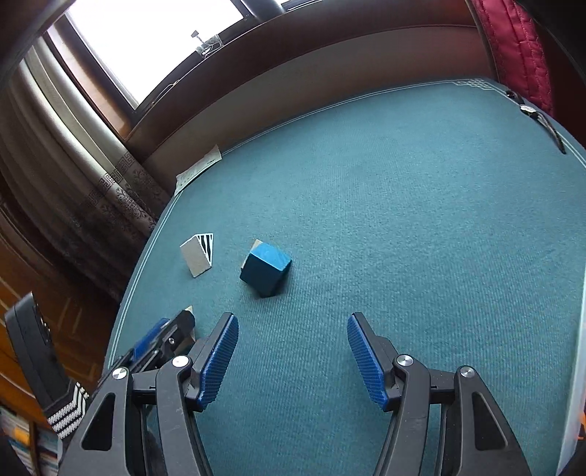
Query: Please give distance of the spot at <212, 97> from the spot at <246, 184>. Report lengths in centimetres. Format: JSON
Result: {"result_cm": 34.4}
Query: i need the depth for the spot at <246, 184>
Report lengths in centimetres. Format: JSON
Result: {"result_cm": 31.0}
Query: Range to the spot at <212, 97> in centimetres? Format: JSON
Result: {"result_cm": 43.6}
